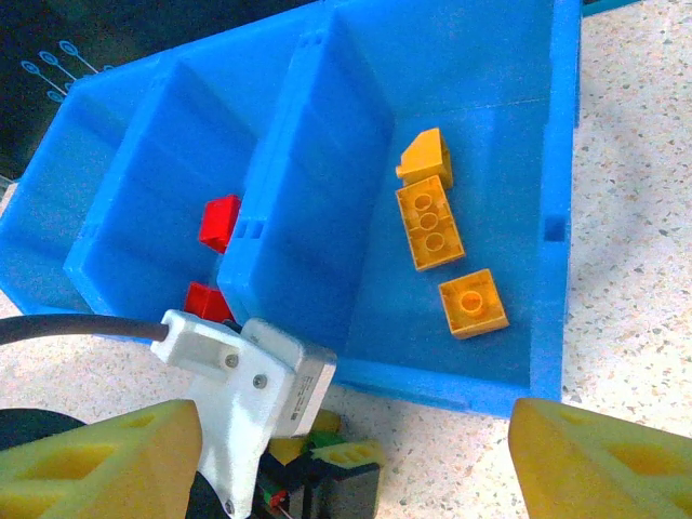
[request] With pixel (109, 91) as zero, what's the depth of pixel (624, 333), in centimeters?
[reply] I'd say -18.1cm.
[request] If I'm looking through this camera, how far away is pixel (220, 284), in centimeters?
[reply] About 22.0cm.
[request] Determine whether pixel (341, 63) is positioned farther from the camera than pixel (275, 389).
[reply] yes
